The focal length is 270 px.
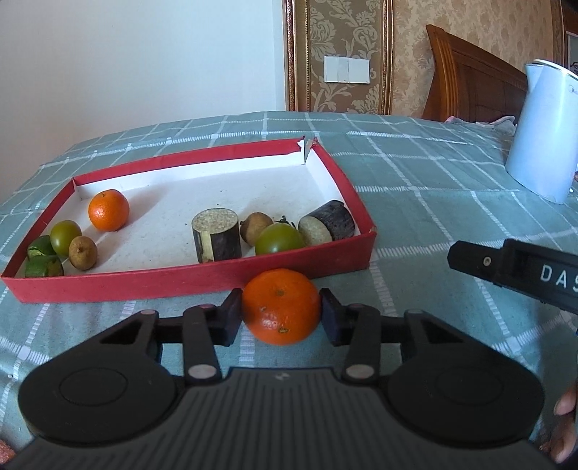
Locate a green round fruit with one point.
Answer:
(65, 238)

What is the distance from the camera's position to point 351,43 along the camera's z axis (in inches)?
27.72

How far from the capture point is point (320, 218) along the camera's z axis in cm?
18.4

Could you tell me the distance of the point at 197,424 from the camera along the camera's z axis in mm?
41

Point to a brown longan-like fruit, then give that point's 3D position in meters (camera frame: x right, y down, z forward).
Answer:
(82, 252), at (-0.163, 0.019, 0.175)

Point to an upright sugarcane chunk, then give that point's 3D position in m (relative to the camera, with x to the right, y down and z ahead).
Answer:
[216,235], at (-0.043, 0.004, 0.173)

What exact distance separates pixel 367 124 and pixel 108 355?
567mm

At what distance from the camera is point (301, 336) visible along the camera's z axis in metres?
0.129

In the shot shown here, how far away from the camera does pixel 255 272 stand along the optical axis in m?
0.162

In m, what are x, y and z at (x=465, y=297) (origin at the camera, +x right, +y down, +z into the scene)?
(0.135, 0.050, 0.161)

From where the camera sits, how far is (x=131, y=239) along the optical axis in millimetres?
221

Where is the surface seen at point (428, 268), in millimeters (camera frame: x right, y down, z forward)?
(115, 31, 187)

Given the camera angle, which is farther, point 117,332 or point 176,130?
point 176,130

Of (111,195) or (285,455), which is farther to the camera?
(111,195)

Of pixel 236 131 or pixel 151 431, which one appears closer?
pixel 151 431

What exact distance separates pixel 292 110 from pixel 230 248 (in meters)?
0.697

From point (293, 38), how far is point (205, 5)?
11.72 inches

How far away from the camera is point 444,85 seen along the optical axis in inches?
31.42

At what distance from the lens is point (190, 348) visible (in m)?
0.071

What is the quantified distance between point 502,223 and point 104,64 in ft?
3.297

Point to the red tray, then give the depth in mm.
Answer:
[188, 280], 157 mm

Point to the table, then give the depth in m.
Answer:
(434,203), 0.264 m
